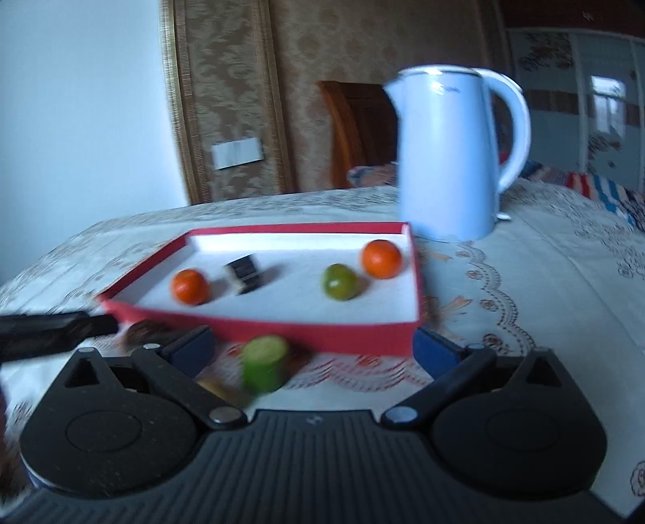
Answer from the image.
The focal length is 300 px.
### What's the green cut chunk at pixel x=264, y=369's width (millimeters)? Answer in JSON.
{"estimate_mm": 30}

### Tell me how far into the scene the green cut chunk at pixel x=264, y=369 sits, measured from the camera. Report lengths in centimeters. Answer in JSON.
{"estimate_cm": 18.4}

